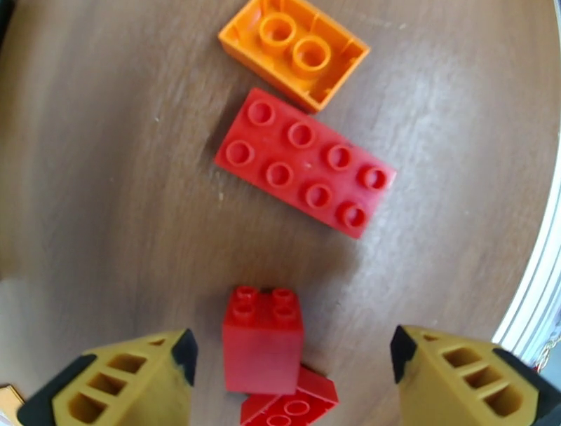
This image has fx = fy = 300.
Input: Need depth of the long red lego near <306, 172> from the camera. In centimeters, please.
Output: 10.5 cm
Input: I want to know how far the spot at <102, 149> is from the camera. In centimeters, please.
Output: 11.4 cm
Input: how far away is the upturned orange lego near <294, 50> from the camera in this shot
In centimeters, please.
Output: 9.3 cm
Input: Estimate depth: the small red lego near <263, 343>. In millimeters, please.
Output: 102 mm
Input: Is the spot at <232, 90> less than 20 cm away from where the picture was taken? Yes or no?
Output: yes
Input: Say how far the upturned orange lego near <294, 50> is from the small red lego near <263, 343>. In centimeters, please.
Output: 10.7 cm
